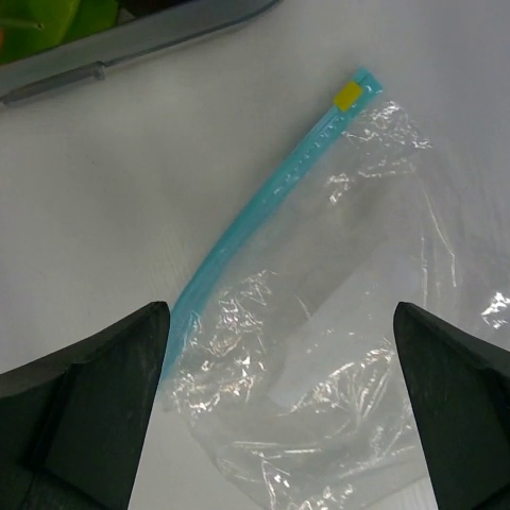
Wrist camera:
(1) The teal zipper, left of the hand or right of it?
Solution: Right.
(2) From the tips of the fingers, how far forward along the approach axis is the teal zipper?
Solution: Around 4.6 inches.
